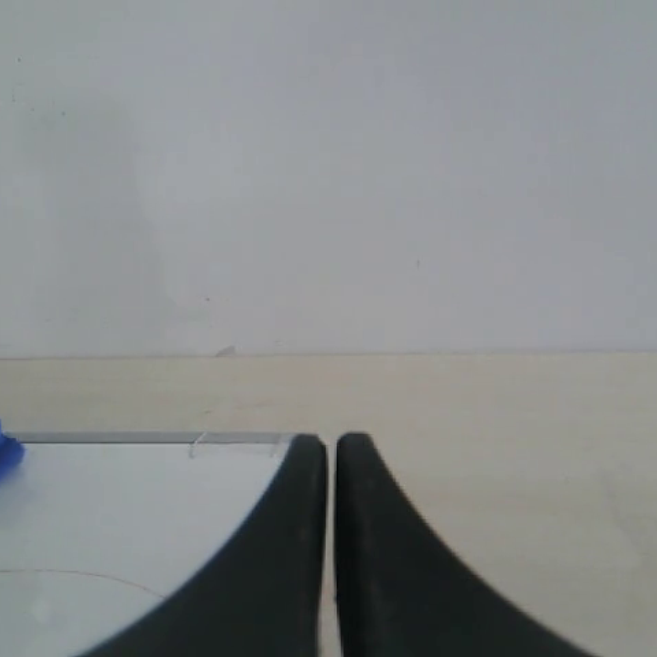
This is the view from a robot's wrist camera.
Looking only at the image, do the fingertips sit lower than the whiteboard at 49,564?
No.
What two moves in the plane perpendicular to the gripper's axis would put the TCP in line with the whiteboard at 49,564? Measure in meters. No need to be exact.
It's 0.18 meters to the left and 0.23 meters down.
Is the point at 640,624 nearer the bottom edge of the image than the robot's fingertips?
Yes.
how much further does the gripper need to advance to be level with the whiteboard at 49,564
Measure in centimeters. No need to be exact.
Looks like 24 centimeters.
